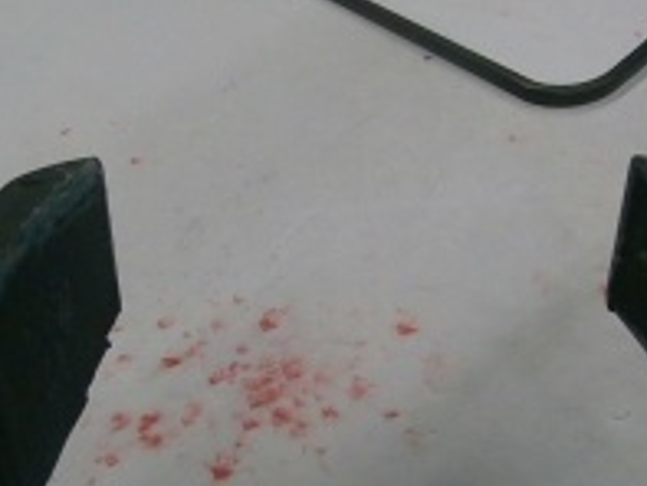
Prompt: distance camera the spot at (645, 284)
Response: That's 4.0 in.

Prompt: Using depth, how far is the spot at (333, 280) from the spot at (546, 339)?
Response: I'd say 2.0 in.

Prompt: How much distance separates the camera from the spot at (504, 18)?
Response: About 8.6 in.

